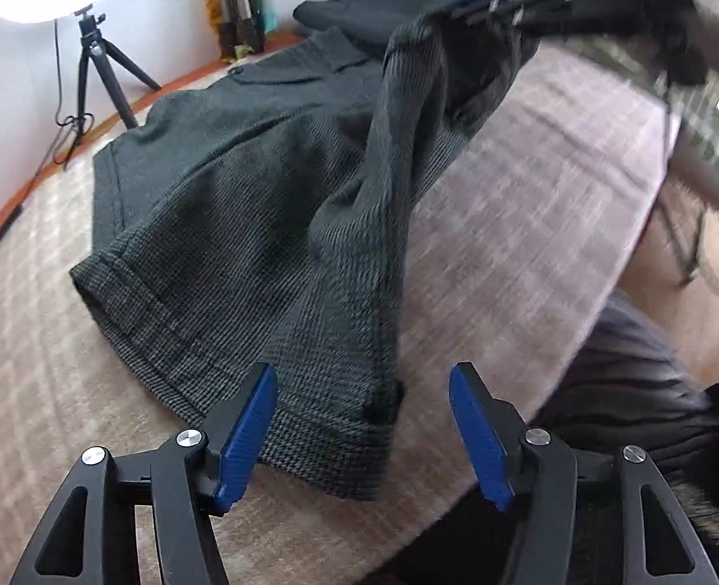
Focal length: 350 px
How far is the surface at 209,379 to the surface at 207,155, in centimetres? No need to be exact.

17 cm or so.

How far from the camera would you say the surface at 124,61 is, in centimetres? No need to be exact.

It's 35 cm away.

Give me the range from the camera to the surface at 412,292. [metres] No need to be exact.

The surface at 412,292 sits about 0.21 m away.

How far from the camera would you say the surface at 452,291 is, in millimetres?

About 208 mm.

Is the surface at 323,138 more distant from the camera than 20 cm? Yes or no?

yes

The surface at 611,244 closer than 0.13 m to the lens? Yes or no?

no

